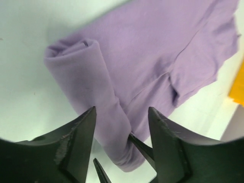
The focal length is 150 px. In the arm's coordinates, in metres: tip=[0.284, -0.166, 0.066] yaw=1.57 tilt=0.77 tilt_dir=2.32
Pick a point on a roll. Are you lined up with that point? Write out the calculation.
Roll: at (82, 72)
Going straight down, the gripper lands at: (101, 96)
Error right in the picture ≈ -0.021 m
Error up in the picture ≈ 0.033 m
Picture right, in the arm's axes = (cos(yaw), sin(yaw)) = (cos(1.57), sin(1.57)) = (0.001, 1.000)
Picture up, in the arm's axes = (-sin(yaw), cos(yaw)) = (-1.000, 0.001)
Move = error right × picture right + error up × picture up = -0.021 × (0.001, 1.000) + 0.033 × (-1.000, 0.001) = (-0.033, -0.021) m
Goal = tip + move = (0.284, -0.166) + (-0.033, -0.021) = (0.251, -0.187) m
Length of the move = √((-0.033)² + (-0.021)²) = 0.039 m
Lined up (within 0.02 m)? 0.039 ≥ 0.02, so no
